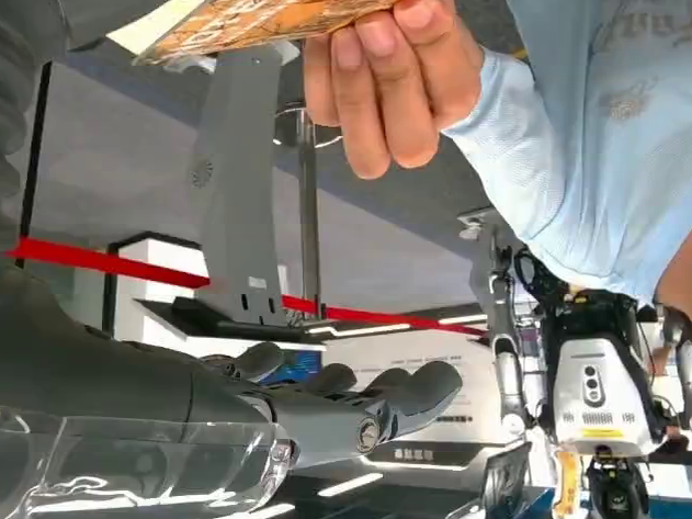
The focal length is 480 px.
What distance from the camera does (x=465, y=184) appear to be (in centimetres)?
295.4

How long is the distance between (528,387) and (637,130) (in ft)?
4.868

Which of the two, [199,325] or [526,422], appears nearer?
[199,325]

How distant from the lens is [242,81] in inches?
62.74

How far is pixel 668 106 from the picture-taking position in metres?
0.488

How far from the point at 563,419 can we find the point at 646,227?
1297mm

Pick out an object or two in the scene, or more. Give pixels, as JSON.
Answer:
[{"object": "orange patterned card", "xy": [270, 18]}]

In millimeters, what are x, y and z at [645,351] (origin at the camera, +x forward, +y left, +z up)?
(1657, -1044, -322)

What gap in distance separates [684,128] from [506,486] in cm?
446.2

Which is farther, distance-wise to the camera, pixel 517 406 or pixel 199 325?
pixel 517 406

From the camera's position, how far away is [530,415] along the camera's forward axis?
1.762m

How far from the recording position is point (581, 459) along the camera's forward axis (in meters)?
1.584

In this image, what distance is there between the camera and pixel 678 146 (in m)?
0.490

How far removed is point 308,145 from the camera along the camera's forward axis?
221.9cm

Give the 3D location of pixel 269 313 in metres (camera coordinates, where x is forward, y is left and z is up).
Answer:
(1.396, 0.227, -0.158)

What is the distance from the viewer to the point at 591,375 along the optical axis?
1587mm

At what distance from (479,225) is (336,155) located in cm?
144.0
